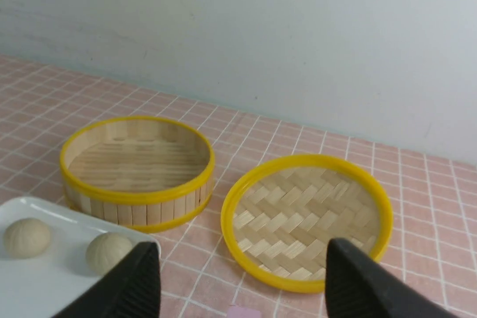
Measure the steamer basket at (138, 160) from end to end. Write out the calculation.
Actual size ≈ 20.7 cm
Endpoints: (61, 169), (212, 178)
Size in the image = √((212 − 61)² + (178 − 169)²) = 151 px
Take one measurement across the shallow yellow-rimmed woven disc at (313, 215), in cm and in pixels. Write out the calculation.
Actual size ≈ 22.1 cm
Endpoints: (235, 258), (376, 181)
Size in the image = √((376 − 235)² + (258 − 181)²) = 161 px
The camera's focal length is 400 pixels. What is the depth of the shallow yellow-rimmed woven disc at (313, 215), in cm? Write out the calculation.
Depth = focal length × actual size / size in the image = 400 × 22.1 / 161 = 54.9 cm
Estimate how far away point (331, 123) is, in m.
0.828
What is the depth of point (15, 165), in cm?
64.0
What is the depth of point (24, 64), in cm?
97.4
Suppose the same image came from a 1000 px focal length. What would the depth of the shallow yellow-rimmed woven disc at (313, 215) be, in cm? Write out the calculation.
Depth = focal length × actual size / size in the image = 1000 × 22.1 / 161 = 137.3 cm
